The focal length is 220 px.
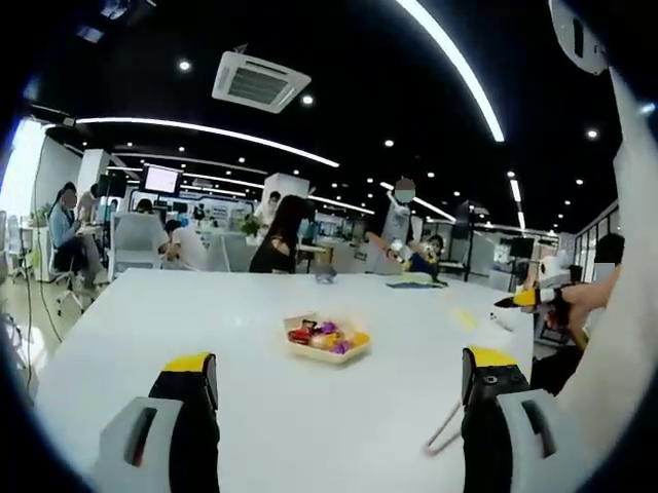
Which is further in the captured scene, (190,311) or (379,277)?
(379,277)

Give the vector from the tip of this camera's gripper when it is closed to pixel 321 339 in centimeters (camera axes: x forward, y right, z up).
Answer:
(31.0, -2.7, -13.3)

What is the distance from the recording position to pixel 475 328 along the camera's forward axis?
633 mm

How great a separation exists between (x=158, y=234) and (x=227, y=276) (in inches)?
41.14

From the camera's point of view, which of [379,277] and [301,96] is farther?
[301,96]

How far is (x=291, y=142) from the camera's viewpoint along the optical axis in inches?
147.91

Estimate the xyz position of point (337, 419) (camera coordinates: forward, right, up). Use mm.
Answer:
(241, 4, -235)

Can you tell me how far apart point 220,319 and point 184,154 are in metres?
5.32

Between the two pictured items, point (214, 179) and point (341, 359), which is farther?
point (214, 179)

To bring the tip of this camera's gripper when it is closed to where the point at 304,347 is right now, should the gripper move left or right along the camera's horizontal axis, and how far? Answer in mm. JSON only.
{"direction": "left", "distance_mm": 56}

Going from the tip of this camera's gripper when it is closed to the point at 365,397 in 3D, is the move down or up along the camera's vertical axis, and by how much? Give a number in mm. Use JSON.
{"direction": "down", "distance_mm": 187}

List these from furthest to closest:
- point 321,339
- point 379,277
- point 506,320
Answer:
point 379,277 → point 506,320 → point 321,339

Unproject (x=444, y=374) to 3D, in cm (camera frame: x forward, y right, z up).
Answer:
(36.3, 22.9, -25.5)

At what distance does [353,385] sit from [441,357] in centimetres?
25.0

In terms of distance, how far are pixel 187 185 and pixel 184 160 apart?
87.8 cm

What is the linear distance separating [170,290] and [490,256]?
6.43 m

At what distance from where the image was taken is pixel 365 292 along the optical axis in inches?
40.63

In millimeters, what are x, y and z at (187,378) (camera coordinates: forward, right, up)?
(70, -67, -57)

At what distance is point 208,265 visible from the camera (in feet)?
5.23

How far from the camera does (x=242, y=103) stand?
2020 millimetres

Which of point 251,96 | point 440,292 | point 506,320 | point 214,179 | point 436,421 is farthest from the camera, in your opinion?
point 214,179

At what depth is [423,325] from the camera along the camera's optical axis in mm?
653

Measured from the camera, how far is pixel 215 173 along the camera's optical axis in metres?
5.04

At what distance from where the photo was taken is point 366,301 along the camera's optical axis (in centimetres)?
88.1

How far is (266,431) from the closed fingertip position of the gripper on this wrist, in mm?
208

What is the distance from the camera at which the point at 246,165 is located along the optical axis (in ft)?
16.75

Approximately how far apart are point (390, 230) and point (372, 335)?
1.33m
